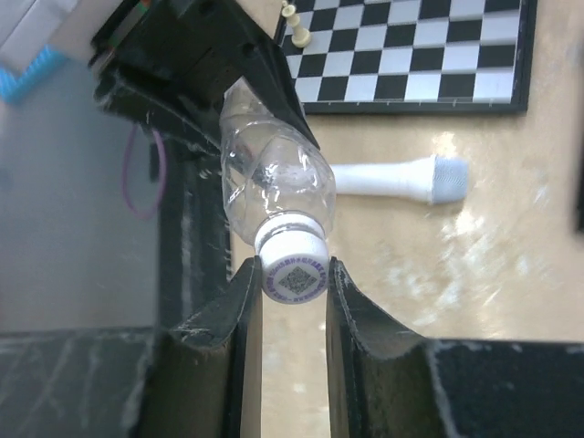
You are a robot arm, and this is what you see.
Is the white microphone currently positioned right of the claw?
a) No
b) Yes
b
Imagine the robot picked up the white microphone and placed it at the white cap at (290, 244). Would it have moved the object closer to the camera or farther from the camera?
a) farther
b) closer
b
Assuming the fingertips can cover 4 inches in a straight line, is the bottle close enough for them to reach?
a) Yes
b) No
a
